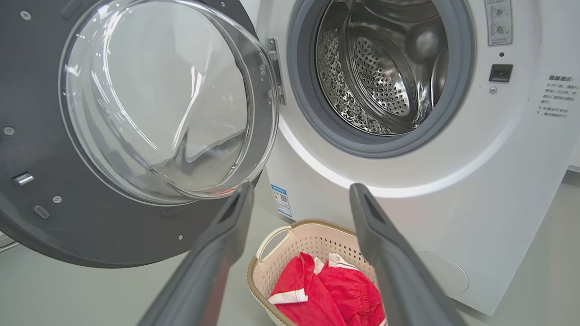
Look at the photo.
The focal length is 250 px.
Pixel (309,234) is more remote from the camera than pixel (130,172) by 27 cm.
From where the picture was taken, the drum at (382,74) is about 73 cm away.
Pixel (275,38) lies at roughly 50 cm from the camera.
Comparing how far pixel (443,233) and pixel (490,71) are from the camera, the farther is pixel (443,233).
The photo places pixel (518,233) at a depth of 34 cm.
Pixel (517,254) lies at roughly 35 cm from the camera.
The 3D distance between pixel (309,234) and the drum at (382,74) comes to 51 cm.
